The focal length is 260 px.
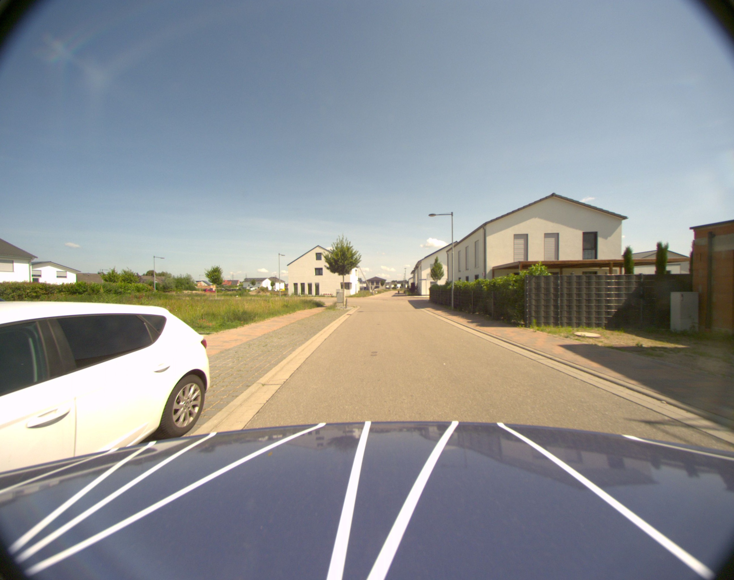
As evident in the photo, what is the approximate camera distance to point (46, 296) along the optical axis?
23266 mm

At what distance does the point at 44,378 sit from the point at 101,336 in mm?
491

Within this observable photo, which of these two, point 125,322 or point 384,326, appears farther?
point 384,326

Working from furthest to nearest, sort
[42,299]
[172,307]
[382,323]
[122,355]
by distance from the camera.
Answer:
1. [42,299]
2. [172,307]
3. [382,323]
4. [122,355]

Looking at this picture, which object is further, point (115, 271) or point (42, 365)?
point (115, 271)

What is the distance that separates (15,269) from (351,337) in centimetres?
4780

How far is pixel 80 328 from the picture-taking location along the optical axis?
215cm

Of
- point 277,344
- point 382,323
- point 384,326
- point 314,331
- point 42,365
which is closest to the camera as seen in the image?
point 42,365

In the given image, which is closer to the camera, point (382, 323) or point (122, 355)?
point (122, 355)

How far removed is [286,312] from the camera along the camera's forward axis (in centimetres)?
1684

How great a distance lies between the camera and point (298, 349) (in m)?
7.27

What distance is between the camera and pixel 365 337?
9.23m

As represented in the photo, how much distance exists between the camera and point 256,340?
853 cm

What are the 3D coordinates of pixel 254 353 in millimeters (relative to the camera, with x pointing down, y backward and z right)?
(1633, -6957, -3086)

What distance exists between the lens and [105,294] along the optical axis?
27.7 metres

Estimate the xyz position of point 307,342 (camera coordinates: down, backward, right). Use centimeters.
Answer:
(162, -844, -198)

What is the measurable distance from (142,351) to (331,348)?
5425 mm

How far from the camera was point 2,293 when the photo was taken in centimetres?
2179

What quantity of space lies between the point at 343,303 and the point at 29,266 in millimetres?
41953

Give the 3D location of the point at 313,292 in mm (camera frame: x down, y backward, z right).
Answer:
(-86, -48678, -10442)

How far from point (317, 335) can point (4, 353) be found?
26.6 ft

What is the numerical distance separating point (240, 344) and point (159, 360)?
5.80 metres

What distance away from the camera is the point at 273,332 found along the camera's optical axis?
10.1 metres
